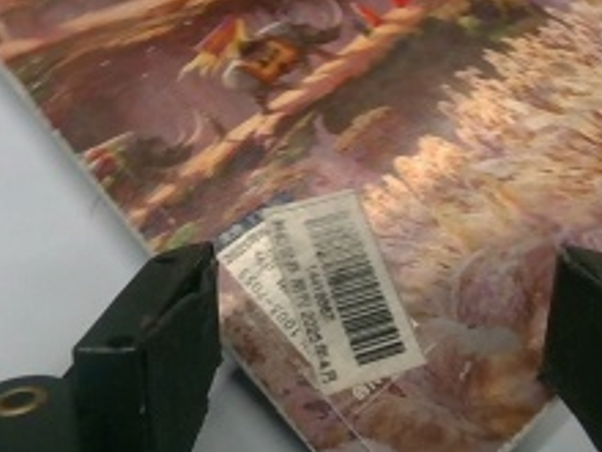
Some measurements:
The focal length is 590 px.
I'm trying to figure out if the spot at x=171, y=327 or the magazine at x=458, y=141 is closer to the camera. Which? the spot at x=171, y=327
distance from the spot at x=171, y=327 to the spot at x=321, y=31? 10.2 cm
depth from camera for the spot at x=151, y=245 12.6 cm
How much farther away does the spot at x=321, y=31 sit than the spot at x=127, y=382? 8.6 cm
